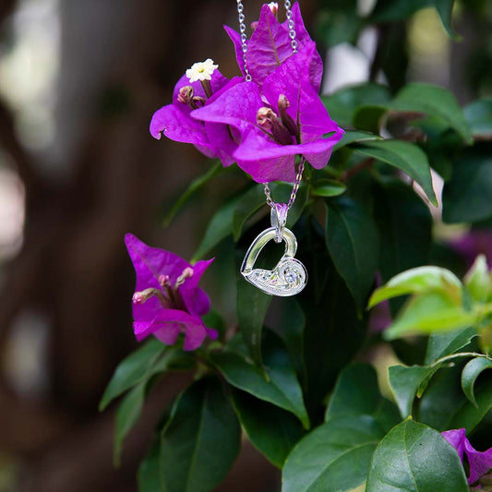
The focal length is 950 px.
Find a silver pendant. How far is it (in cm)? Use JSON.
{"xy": [286, 265], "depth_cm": 23.5}
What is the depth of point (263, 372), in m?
0.25
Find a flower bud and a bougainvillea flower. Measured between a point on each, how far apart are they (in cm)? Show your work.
Flower bud: pixel (286, 116), depth ≈ 22.1 cm
Bougainvillea flower: pixel (277, 120), depth ≈ 21.9 cm
Offset in the image plane ≈ 0.2 cm
Depth offset = 22.1 − 21.9 = 0.2 cm
Total distance = √(offset in the image plane² + depth offset²) = √(0.2² + 0.2²) = 0.3 cm
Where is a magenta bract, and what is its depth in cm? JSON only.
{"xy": [168, 295], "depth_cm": 24.4}
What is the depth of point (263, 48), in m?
0.23
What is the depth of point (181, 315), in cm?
24.0
